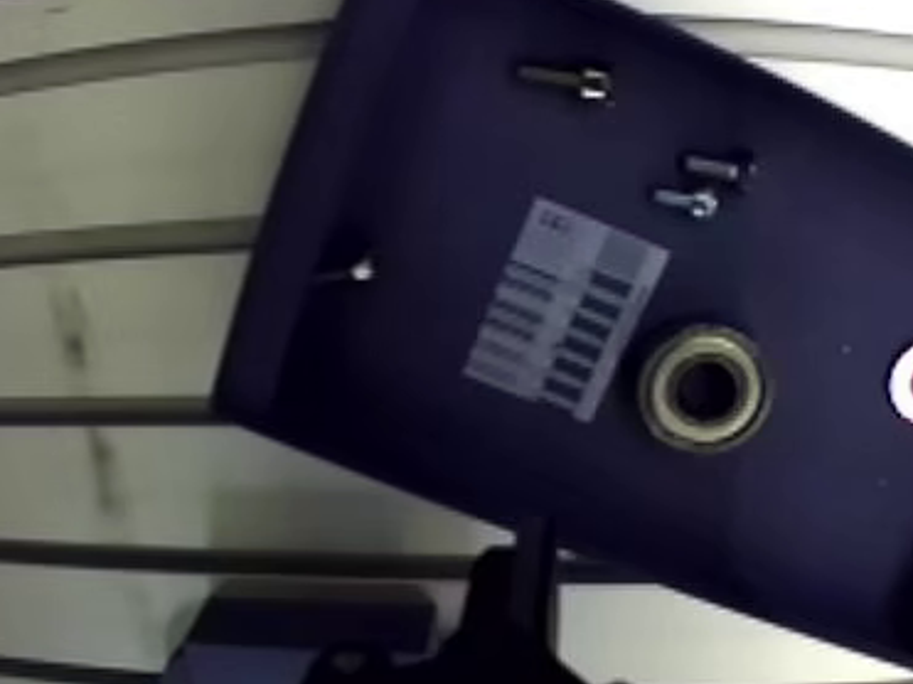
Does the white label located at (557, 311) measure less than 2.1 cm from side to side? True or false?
false
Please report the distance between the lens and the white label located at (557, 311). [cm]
23.7 cm
